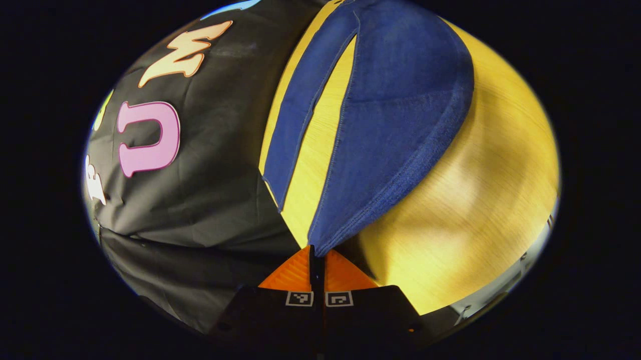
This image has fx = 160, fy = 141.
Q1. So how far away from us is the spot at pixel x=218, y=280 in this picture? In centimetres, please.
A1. 45.0 centimetres.

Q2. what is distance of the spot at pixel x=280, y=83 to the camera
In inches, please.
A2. 19.6 inches.

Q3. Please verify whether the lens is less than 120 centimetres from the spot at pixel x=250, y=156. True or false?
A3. True.

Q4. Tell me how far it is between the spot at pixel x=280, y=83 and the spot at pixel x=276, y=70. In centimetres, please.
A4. 8.0 centimetres.

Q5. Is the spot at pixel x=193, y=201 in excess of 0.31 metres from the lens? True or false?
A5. True.

